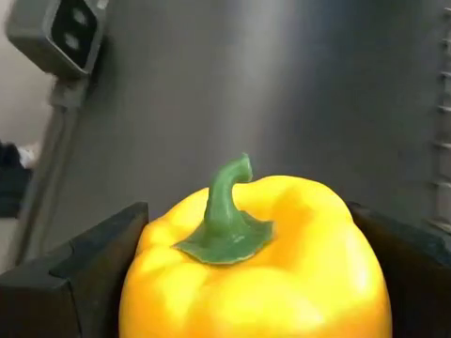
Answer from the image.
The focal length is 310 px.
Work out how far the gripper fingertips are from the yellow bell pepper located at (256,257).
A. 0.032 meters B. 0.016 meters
A.
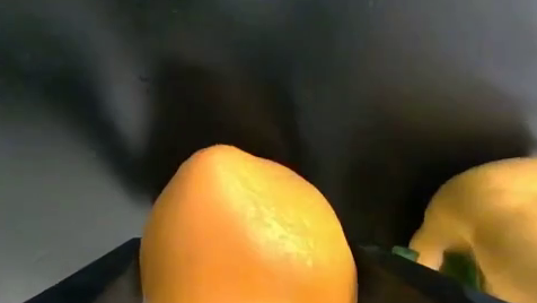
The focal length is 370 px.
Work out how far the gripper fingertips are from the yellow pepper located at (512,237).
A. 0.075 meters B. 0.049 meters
A.
